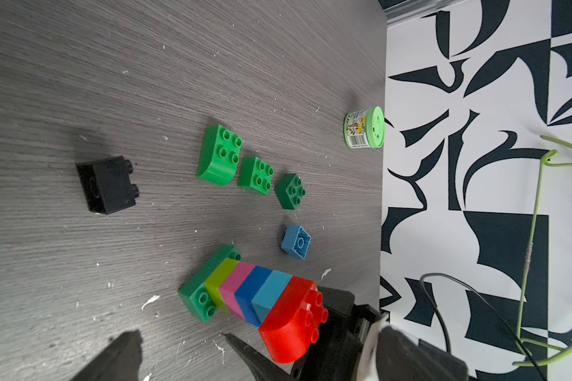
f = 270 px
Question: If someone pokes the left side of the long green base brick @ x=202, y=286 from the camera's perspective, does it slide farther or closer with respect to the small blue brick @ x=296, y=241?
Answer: closer

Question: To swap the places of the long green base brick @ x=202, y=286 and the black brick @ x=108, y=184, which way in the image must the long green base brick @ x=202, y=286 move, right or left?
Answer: left

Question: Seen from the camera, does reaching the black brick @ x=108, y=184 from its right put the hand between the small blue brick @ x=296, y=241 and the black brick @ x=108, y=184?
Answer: yes

